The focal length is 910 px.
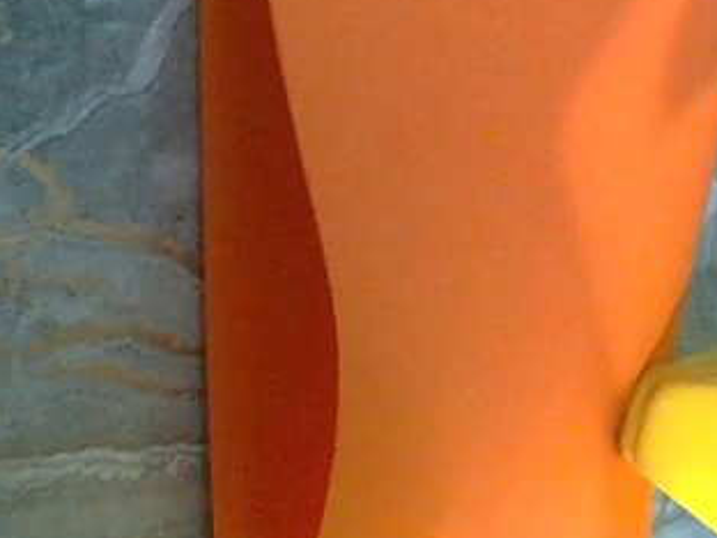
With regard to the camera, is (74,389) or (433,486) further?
(433,486)

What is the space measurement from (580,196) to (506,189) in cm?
1.7

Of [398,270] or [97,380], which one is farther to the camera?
[398,270]

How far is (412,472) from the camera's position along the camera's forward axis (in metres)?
0.11

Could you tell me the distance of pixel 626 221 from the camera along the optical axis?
12.9 cm

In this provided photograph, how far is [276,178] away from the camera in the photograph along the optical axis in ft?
0.27

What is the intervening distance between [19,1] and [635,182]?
0.297 ft

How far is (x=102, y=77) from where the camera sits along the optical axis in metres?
0.07

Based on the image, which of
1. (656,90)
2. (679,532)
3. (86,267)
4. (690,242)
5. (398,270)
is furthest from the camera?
(679,532)

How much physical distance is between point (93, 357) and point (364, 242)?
3.0cm

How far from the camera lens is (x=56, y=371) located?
72mm

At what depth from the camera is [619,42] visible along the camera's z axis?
116 millimetres

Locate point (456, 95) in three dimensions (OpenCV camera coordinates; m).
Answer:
(0.011, -0.019, 0.097)

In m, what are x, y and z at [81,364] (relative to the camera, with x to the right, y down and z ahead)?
(-0.022, 0.008, 0.073)

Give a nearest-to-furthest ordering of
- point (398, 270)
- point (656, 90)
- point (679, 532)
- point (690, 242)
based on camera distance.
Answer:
point (398, 270)
point (656, 90)
point (690, 242)
point (679, 532)

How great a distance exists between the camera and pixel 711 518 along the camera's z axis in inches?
5.18

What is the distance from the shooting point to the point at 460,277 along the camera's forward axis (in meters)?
0.10

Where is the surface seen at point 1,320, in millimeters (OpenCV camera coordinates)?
(-27, 4, 67)

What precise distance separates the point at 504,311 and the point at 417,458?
21 millimetres

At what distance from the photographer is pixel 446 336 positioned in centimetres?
10.5

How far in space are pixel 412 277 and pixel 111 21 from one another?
43mm
